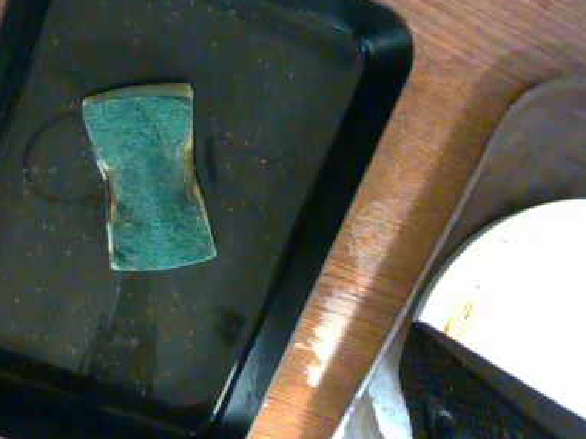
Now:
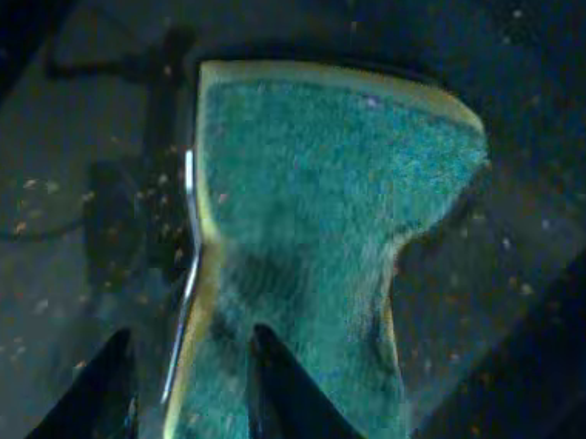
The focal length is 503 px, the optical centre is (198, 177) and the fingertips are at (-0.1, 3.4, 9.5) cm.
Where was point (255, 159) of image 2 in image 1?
[106, 129]
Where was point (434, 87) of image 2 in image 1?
[174, 82]
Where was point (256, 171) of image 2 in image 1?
[108, 133]
